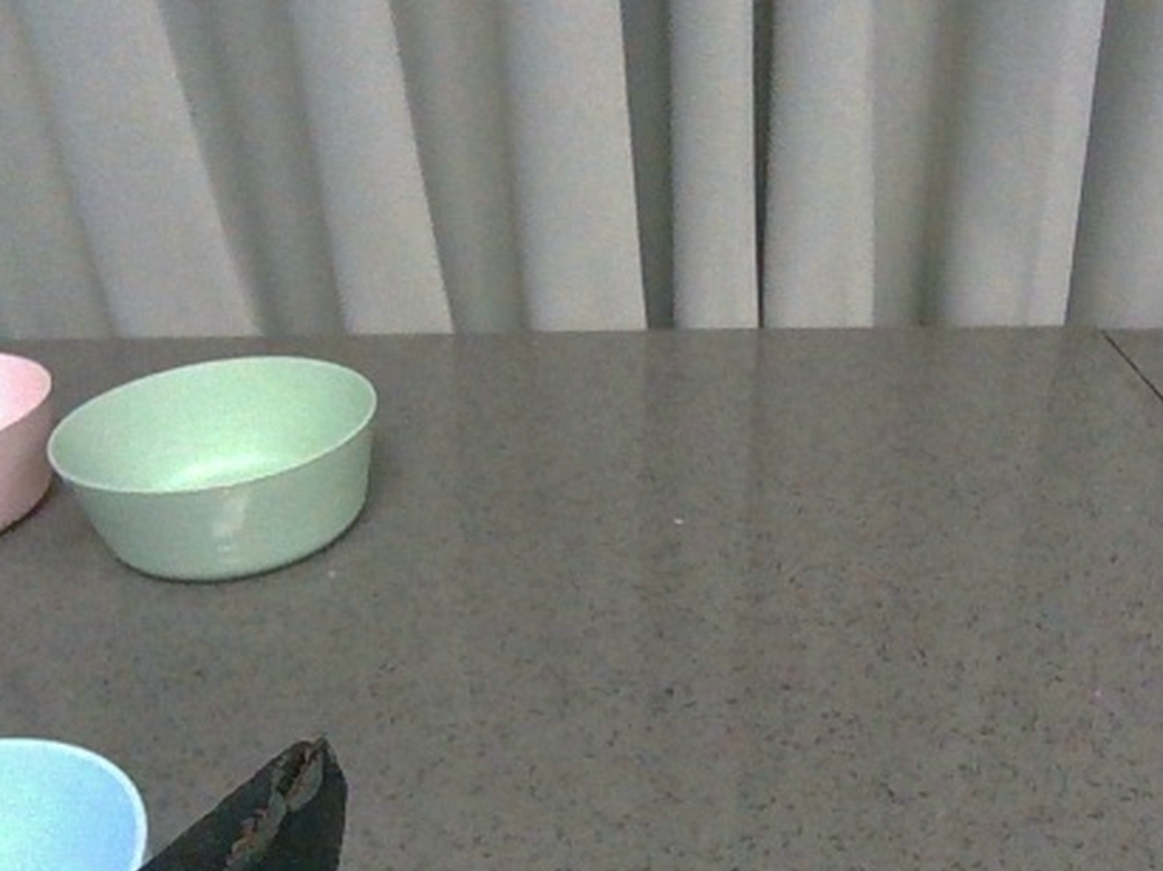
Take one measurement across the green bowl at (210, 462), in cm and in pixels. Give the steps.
Physical size: about 9.8 cm
Opposite edges: (80, 498), (369, 440)
Apparent size = sqrt((369 - 80)^2 + (498 - 440)^2) = 295 px
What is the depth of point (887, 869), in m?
0.288
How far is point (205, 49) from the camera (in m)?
0.568
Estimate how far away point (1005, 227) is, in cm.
61.0
